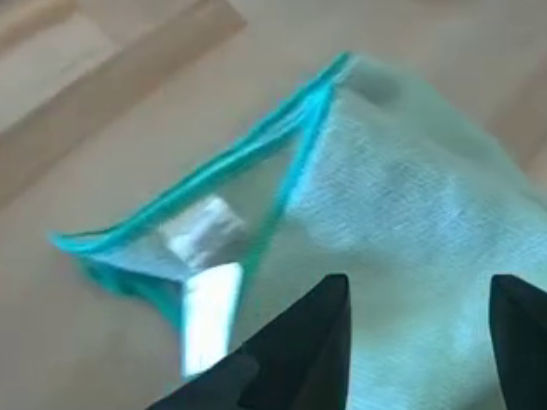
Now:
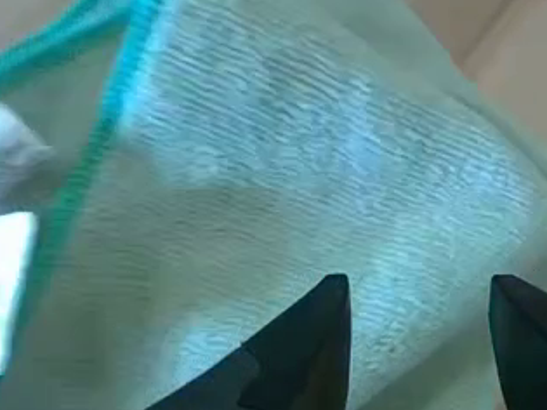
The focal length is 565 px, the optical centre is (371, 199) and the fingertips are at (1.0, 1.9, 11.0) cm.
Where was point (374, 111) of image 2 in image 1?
[460, 200]
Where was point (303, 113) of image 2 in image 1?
[410, 202]
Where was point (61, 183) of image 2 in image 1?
[249, 248]
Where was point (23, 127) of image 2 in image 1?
[230, 209]
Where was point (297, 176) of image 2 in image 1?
[408, 244]
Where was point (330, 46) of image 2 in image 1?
[428, 156]
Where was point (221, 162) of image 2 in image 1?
[355, 234]
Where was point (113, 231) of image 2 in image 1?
[281, 280]
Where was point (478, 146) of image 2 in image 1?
[536, 225]
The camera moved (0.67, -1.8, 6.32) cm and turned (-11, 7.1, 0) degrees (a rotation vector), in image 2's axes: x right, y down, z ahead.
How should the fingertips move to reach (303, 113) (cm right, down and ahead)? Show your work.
Match in image 1: (410, 202)
Lens distortion: small
With the camera's turn undone = (410, 202) rotated by (11, -7.1, 0) degrees = (340, 92)
Parallax in x = 340 - 303 = 37 px
Pixels from centre = 340 - 371 = -31 px
Depth = (focal length × move right - pixels from centre × move ahead) / parallax = (565 × 0.67 - (-31) × 6.32) / 37 = (378.55 - (-195.92)) / 37 = 574.47 / 37 = 15.5 cm
Right of the camera = (x - centre x) × depth / focal length = (303 - 371) × 15.5 / 565 = -1.9 cm
Down from the camera = (y - centre y) × depth / focal length = (113 - 199) × 15.5 / 565 = -2.4 cm
Offset = (right, down, depth) - fingertips = (-1.9, -2.4, 15.5) - (1.0, 1.9, 11.0) = (-2.9, -4.3, 4.5) cm
Would the fingertips close on that exact spot? no
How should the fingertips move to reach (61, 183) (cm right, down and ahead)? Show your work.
Match in image 1: (249, 248)
Lens distortion: small
With the camera's turn undone = (249, 248) rotated by (11, -7.1, 0) degrees = (173, 139)
Parallax in x = 173 - 61 = 112 px
Pixels from centre = 173 - 371 = -198 px
Depth = (focal length × move right - pixels from centre × move ahead) / parallax = (565 × 0.67 - (-198) × 6.32) / 112 = (378.55 - (-1251.36)) / 112 = 1629.91 / 112 = 14.6 cm
Right of the camera = (x - centre x) × depth / focal length = (61 - 371) × 14.6 / 565 = -8.0 cm
Down from the camera = (y - centre y) × depth / focal length = (183 - 199) × 14.6 / 565 = -0.4 cm
Offset = (right, down, depth) - fingertips = (-8.0, -0.4, 14.6) - (1.0, 1.9, 11.0) = (-9.0, -2.3, 3.6) cm
Would the fingertips close on that exact spot? no
